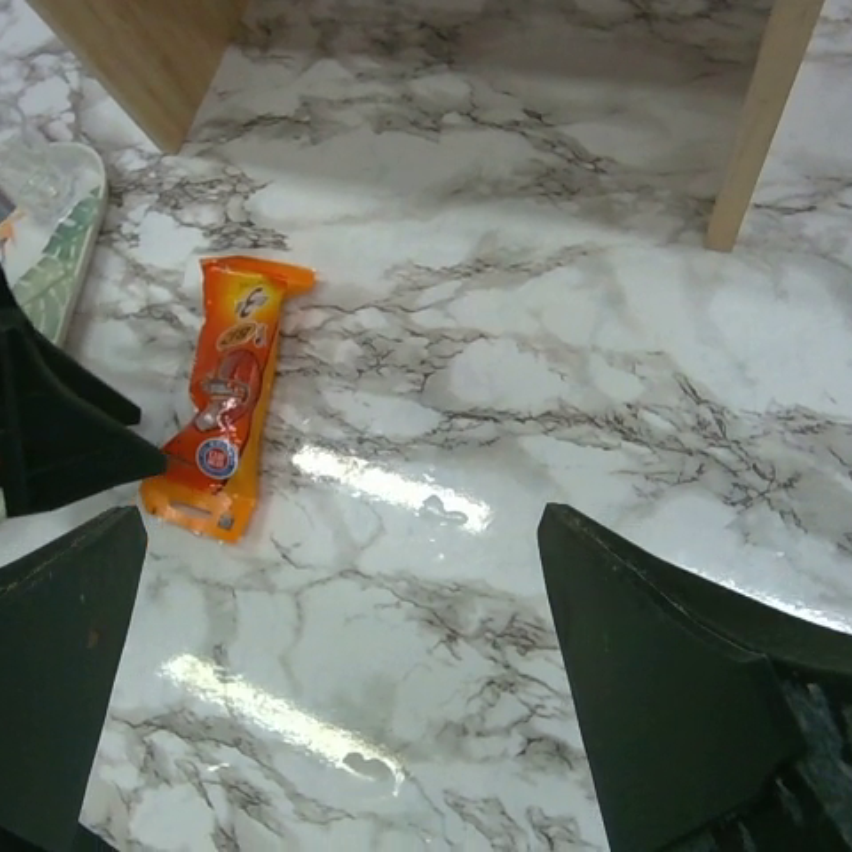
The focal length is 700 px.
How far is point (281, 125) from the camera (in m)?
0.50
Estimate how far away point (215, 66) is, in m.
0.53
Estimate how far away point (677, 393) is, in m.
0.37
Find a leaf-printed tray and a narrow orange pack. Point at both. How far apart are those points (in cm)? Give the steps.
Leaf-printed tray: pixel (45, 261), depth: about 52.6 cm
Narrow orange pack: pixel (206, 492), depth: about 41.2 cm
Offset in the image plane: about 22.3 cm
Depth offset = 52.6 - 41.2 = 11.4 cm
Straight-line distance = sqrt(offset in the image plane^2 + depth offset^2) = sqrt(22.3^2 + 11.4^2) = 25.0 cm
